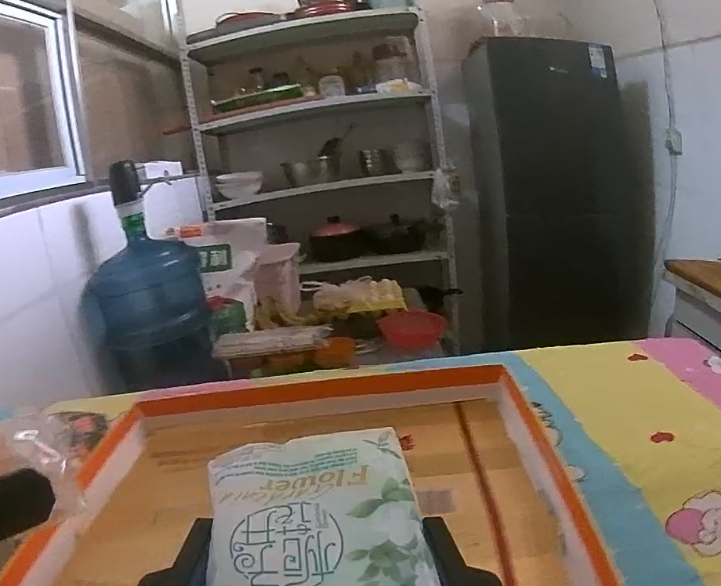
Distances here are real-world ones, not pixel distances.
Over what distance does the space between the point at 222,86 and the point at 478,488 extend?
7.627 feet

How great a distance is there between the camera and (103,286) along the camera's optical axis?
3.279 feet

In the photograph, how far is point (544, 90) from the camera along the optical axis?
1678 millimetres

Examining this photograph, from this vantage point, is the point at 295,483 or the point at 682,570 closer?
the point at 295,483

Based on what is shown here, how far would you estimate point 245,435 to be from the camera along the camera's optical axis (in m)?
0.348

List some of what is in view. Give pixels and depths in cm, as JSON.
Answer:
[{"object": "green tissue pack", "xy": [324, 558], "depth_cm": 8.8}]

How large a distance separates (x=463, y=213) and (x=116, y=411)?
1.990 meters

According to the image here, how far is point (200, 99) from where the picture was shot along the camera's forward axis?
194.7 centimetres

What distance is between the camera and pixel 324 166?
82.23 inches

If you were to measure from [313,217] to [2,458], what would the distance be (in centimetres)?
219.8

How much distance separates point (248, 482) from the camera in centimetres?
11.1

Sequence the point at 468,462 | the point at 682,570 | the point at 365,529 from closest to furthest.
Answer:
the point at 365,529, the point at 682,570, the point at 468,462

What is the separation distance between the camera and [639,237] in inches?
73.88

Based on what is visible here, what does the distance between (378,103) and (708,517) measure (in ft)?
6.775

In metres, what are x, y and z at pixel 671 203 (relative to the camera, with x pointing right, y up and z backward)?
(1.300, 0.451, -1.707)

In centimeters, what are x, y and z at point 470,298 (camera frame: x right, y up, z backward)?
(53.2, -1.7, -230.2)

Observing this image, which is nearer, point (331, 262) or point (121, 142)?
point (121, 142)

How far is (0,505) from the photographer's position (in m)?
0.101
